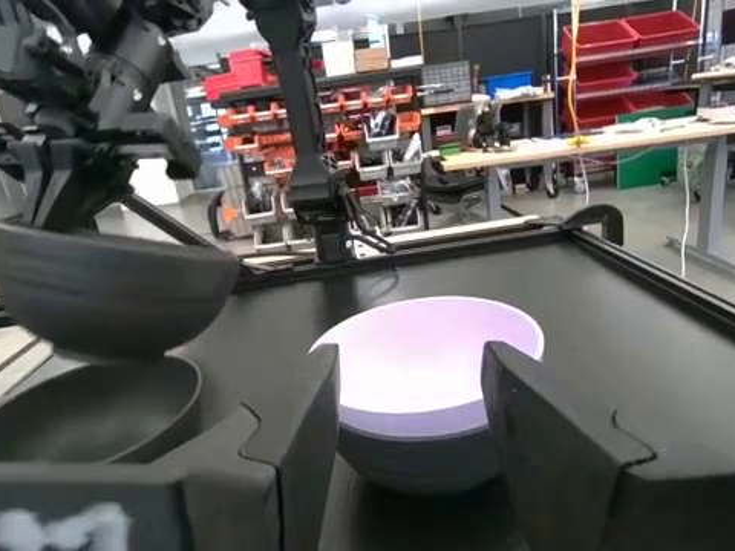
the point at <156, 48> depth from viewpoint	0.40m.
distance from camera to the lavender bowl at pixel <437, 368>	0.37m.
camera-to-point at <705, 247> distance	2.77m.
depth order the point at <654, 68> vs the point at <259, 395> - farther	The point at <654, 68>.
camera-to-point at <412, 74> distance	2.46m.
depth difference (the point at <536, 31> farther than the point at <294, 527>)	3.71m.
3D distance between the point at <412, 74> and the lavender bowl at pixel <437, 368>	2.35m.
